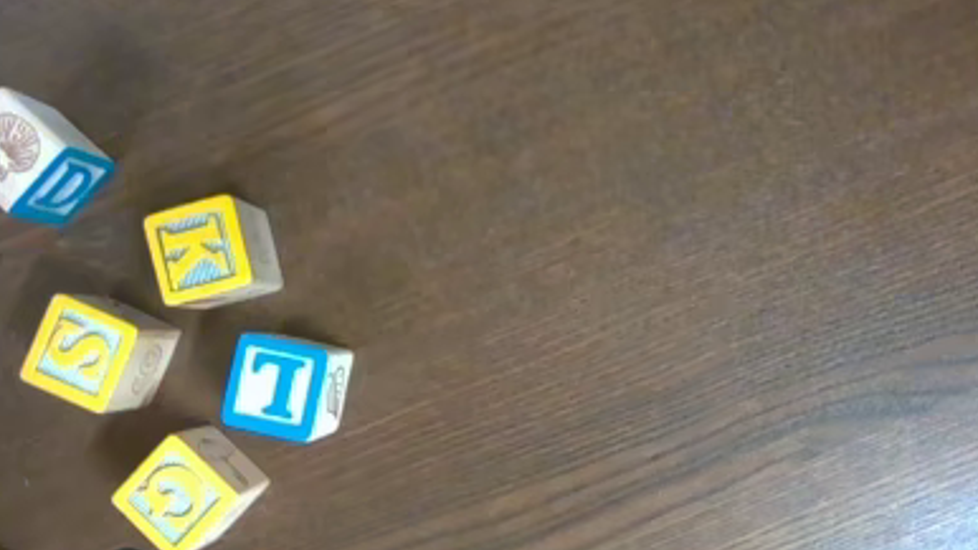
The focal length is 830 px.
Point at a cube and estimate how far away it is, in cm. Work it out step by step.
Location: (100, 353)
Endpoints: (78, 403), (121, 305)
Size in the image = √((121 - 78)² + (403 - 305)²) = 107 px
Actual size ≈ 3.4 cm
Depth = focal length × actual size / size in the image = 830 × 3.4 / 107 = 26.4 cm
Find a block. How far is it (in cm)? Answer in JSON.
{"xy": [39, 166], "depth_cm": 26.6}
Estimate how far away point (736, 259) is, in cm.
29.5
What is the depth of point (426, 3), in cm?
30.1
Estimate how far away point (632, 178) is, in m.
0.297
